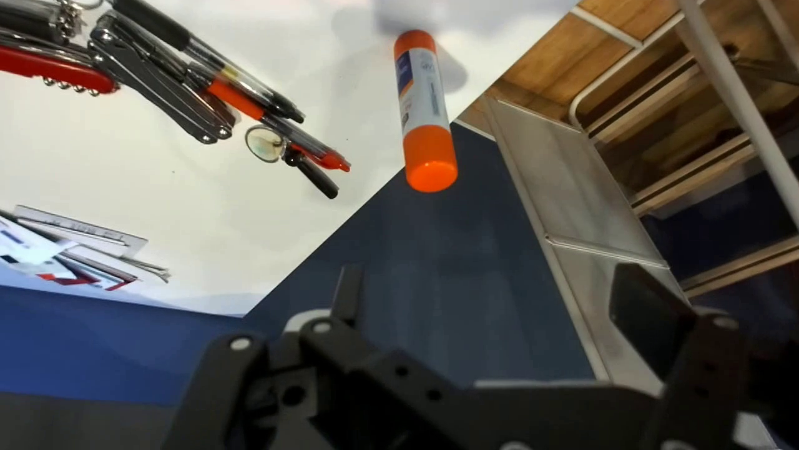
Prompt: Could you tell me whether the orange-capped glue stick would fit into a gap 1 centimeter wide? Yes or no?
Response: no

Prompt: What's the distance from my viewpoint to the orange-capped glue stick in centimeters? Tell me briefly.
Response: The camera is separated from the orange-capped glue stick by 22.7 centimeters.

